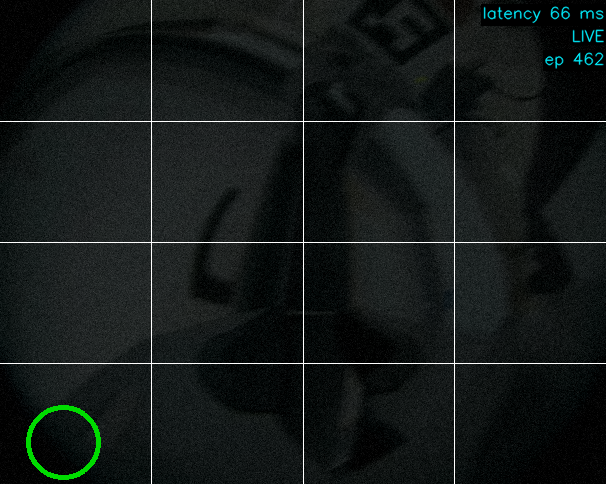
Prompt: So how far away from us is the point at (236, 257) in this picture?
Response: The depth is 16 cm.

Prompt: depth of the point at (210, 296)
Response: That's 12 cm.

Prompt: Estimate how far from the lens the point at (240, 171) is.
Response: Its depth is about 21 cm.

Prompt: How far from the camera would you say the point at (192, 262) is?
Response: Somewhere near 13 cm.

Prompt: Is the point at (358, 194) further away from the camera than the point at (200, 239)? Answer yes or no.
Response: yes

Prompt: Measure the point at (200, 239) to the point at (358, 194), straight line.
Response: Looks like 45 cm.

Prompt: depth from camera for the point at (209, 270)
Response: Maybe 14 cm.

